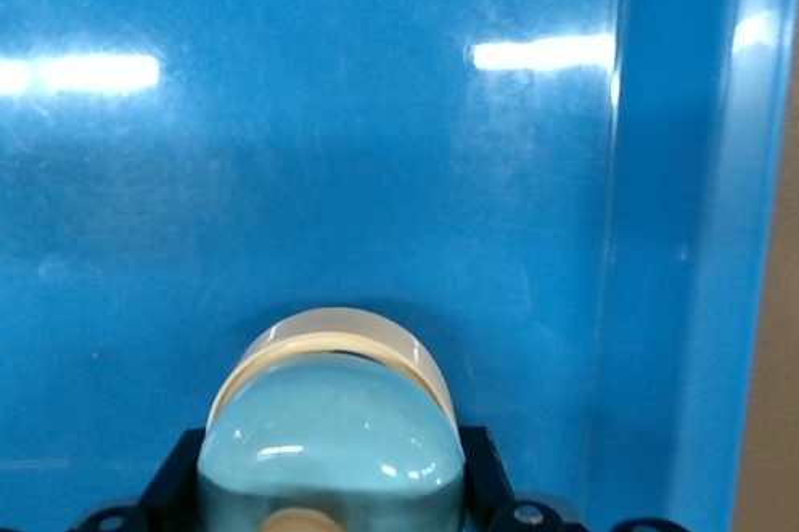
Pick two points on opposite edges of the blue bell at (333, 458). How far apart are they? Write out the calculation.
Physical size ≈ 5.5 cm
Edge pixels: (198, 458), (465, 458)
Size in pixels = 465 - 198 = 267 px
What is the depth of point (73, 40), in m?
0.153
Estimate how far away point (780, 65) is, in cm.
12.0
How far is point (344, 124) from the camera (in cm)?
15.4
